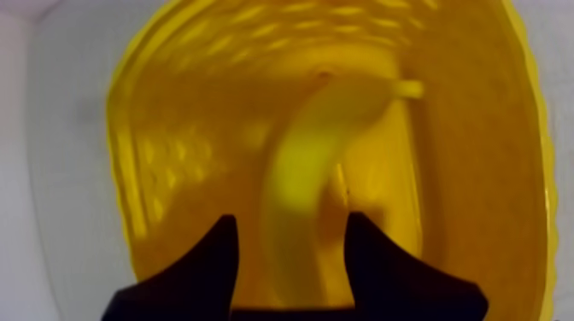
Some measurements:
the spot at column 566, row 206 distance to camera:
7.5 inches.
the spot at column 62, row 57 depth estimate:
12.1 inches.
the spot at column 43, row 281 depth value:
12.9 inches.
